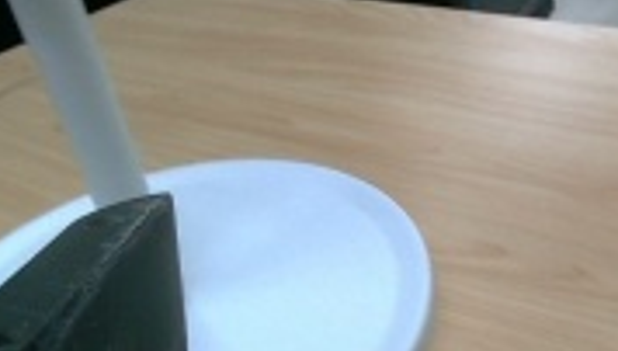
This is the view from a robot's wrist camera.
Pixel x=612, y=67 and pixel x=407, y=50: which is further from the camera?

Pixel x=407, y=50.

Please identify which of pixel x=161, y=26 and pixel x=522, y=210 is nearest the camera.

Pixel x=522, y=210.

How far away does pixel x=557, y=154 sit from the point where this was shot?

~0.360 m.

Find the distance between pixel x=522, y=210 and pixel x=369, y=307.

~0.094 m.

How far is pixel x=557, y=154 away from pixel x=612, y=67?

~0.106 m.

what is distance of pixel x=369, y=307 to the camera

~0.275 m.

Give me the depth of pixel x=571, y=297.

~0.273 m.

